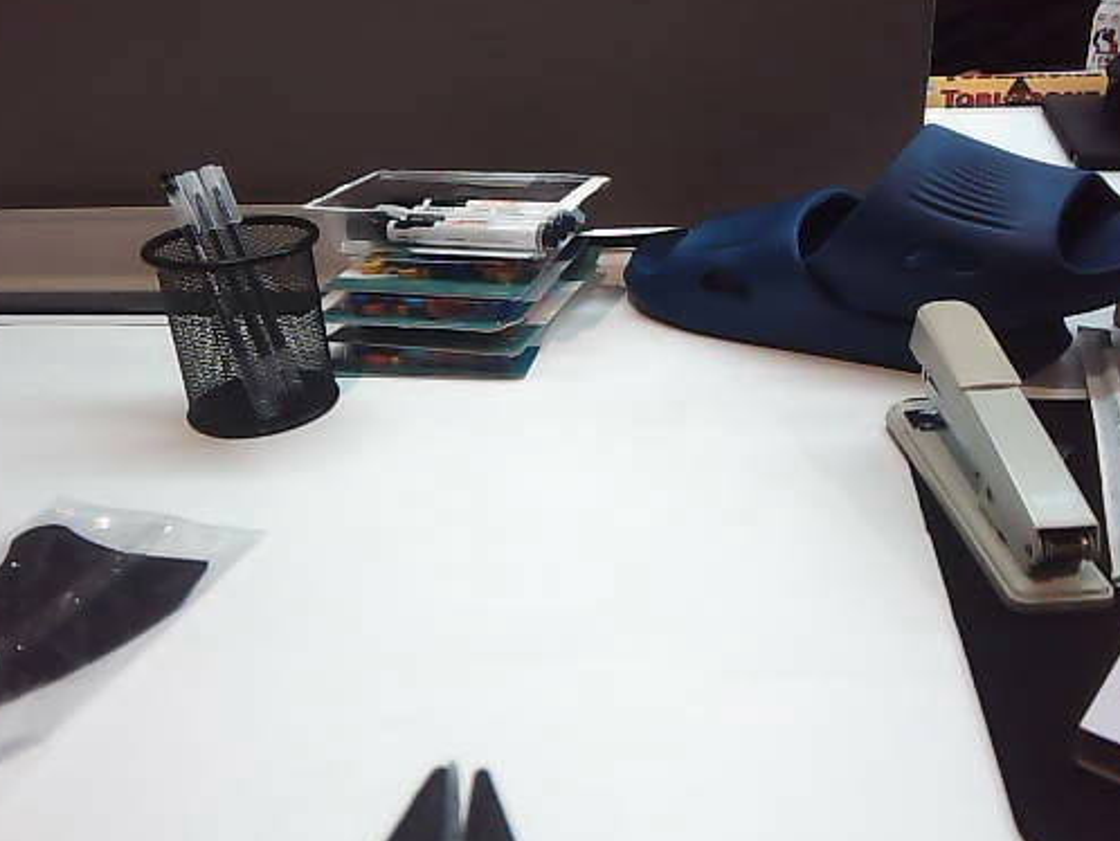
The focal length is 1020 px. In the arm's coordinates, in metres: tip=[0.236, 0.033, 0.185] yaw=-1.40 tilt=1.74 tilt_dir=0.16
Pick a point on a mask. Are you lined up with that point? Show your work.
Mask: pixel (21, 617)
Going straight down, the gripper lands: below the image
Error right in the image ≈ -0.221 m
Error up in the image ≈ 0.270 m
Image right, in the arm's axes = (cos(yaw), sin(yaw)) = (cos(-1.40), sin(-1.40)) = (0.170, -0.985)
Image up, in the arm's axes = (-sin(yaw), cos(yaw)) = (0.985, 0.170)
Move = error right × image right + error up × image up = -0.221 × (0.170, -0.985) + 0.270 × (0.985, 0.170) = (0.228, 0.264) m
Target = tip + move = (0.236, 0.033) + (0.228, 0.264) = (0.464, 0.297) m
Distance to move = √(0.228² + 0.264²) = 0.349 m
Lined up (within 0.02 m)? 0.349 ≥ 0.02, so no
